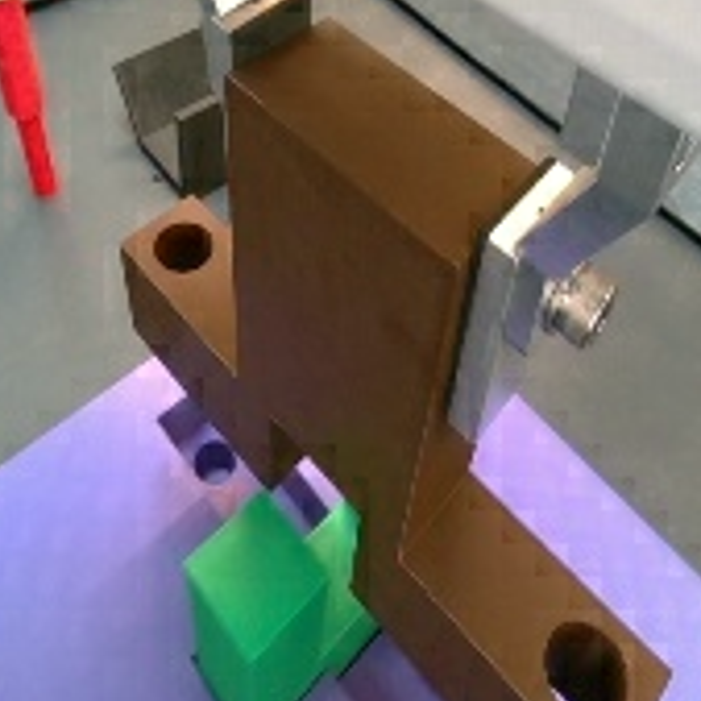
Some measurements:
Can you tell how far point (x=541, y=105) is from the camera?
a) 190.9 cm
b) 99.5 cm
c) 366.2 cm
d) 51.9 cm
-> d)
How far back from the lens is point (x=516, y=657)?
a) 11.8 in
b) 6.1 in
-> b)
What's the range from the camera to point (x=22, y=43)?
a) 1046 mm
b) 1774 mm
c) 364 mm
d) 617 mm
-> c)
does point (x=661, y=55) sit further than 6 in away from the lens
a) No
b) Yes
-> a)
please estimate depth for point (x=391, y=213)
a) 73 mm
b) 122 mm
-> b)
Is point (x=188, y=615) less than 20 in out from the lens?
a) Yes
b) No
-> a)
